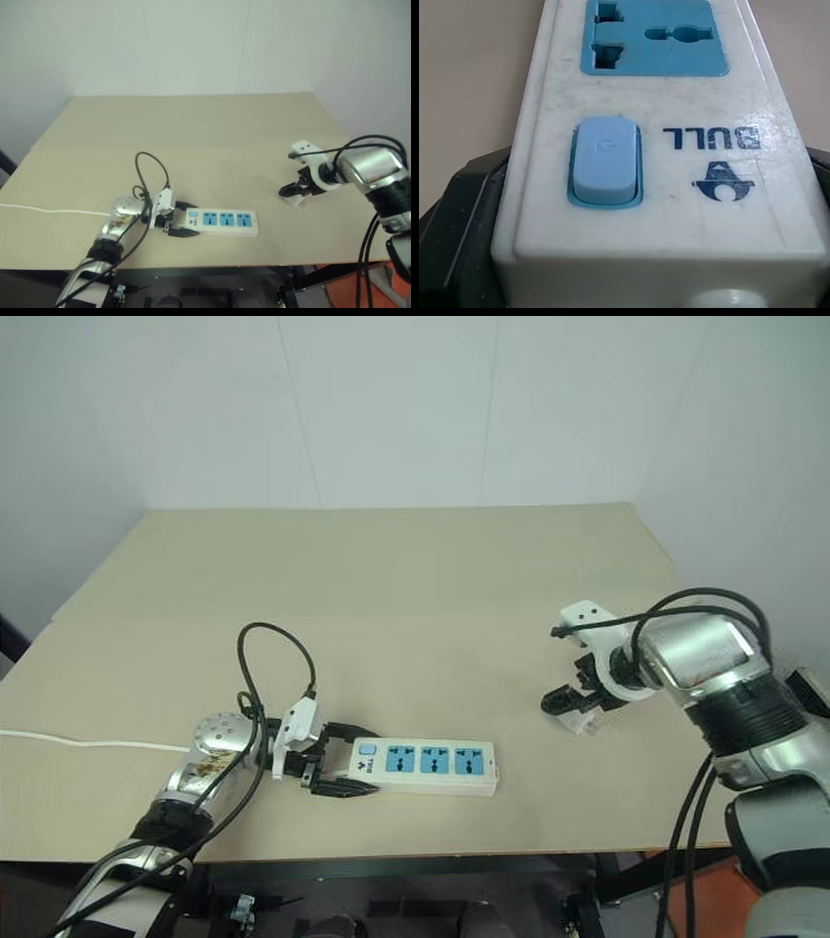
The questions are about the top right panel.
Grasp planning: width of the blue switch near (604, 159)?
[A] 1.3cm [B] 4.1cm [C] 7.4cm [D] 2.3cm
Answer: [A] 1.3cm
